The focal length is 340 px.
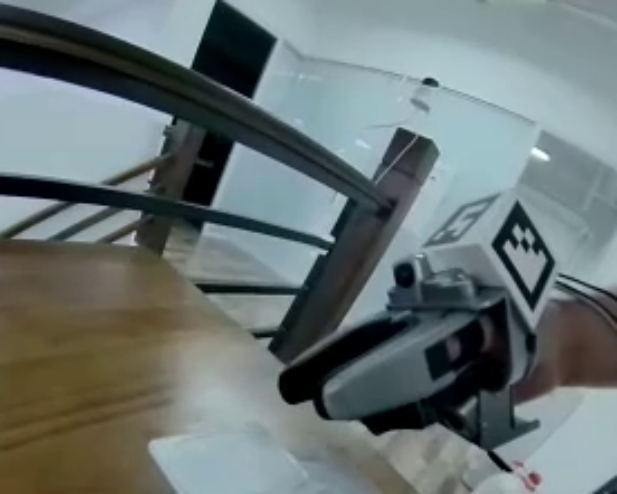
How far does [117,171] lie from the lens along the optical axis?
195.5 cm

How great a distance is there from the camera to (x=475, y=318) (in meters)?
0.199

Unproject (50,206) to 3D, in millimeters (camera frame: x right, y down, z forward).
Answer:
(-1411, -334, 1621)

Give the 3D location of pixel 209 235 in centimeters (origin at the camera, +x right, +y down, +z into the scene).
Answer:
(-121.7, -17.6, 424.6)

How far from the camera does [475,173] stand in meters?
3.148

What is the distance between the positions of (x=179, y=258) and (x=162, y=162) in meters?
1.076

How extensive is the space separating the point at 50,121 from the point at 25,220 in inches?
22.36

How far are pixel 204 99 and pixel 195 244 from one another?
10.548ft

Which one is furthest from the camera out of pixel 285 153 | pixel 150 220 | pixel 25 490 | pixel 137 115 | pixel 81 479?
pixel 150 220

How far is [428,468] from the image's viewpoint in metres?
1.766

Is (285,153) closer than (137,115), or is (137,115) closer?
(285,153)

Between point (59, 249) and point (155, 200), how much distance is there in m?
0.255

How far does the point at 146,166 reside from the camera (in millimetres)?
2088

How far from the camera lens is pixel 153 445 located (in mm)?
173

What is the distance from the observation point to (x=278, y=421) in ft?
0.885

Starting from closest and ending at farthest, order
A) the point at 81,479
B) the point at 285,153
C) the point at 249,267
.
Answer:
the point at 81,479
the point at 285,153
the point at 249,267

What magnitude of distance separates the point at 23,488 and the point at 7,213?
2011 millimetres

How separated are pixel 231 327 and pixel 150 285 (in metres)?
0.118

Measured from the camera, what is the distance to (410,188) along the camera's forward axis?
4.599ft

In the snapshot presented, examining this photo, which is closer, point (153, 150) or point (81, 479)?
point (81, 479)

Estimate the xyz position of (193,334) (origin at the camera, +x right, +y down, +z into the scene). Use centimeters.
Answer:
(-11.8, 8.8, 33.5)

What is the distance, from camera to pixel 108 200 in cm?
53.1

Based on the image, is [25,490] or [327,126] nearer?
[25,490]
